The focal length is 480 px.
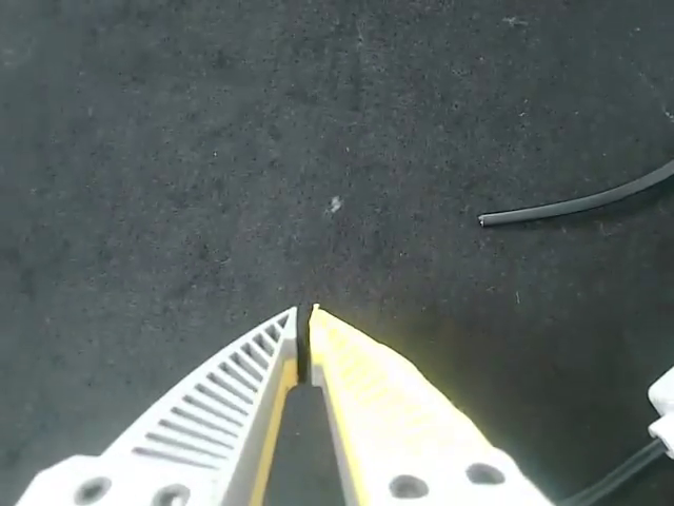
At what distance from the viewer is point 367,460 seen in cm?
7.8

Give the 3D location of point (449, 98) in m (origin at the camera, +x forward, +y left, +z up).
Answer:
(0.198, -0.051, 0.061)

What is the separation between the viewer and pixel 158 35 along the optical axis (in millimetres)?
223

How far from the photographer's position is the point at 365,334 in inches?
7.04

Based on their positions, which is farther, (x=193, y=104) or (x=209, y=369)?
(x=193, y=104)

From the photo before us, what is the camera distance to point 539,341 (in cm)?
17.1

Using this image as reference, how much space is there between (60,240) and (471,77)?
185 millimetres

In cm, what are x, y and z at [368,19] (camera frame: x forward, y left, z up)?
(21.2, -1.9, 10.0)

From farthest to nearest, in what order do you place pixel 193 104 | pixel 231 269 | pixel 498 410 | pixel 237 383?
pixel 193 104
pixel 231 269
pixel 498 410
pixel 237 383

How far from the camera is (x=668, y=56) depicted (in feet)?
0.63

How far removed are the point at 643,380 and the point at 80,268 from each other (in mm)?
217

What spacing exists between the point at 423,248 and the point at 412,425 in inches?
4.12

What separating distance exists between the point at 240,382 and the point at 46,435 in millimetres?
128

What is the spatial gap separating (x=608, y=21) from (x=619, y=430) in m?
0.16

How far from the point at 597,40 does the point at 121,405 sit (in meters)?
0.24

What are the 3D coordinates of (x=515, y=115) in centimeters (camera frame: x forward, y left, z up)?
(19.3, -7.6, 5.3)

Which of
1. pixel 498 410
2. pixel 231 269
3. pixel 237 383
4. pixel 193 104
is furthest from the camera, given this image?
pixel 193 104

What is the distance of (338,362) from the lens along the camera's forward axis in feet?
0.36

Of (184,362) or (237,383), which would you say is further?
(184,362)

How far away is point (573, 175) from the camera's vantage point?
0.607 feet

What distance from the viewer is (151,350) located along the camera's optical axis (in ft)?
0.61

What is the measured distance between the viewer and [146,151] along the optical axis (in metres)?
0.21

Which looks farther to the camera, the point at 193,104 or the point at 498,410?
the point at 193,104
